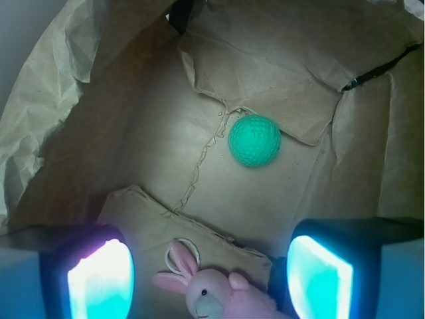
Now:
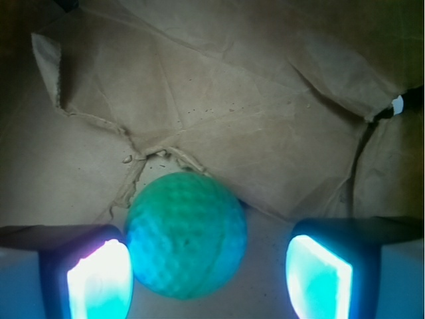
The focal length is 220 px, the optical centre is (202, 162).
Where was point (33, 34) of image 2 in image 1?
[182, 52]
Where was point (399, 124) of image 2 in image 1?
[354, 93]
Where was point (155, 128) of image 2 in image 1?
[234, 97]
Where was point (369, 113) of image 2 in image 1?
[339, 88]
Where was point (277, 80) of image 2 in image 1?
[294, 71]
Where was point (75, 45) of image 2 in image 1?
[191, 54]
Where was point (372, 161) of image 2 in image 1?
[341, 111]
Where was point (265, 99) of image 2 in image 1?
[289, 81]
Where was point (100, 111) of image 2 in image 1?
[209, 89]
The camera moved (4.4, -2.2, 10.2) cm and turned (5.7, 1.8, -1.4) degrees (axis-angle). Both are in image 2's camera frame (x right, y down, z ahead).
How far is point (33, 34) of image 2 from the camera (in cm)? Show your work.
In image 1: (182, 52)
Lens distortion: too large to triangulate
Depth ≈ 7.4 cm
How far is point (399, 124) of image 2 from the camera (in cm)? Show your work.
In image 1: (354, 93)
Lens distortion: too large to triangulate
Depth ≈ 7.7 cm
